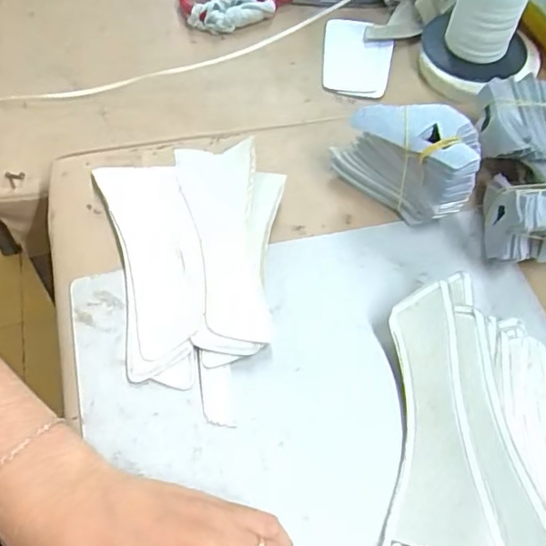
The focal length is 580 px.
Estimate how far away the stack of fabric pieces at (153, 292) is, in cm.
38.8
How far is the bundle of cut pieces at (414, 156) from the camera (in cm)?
41.0
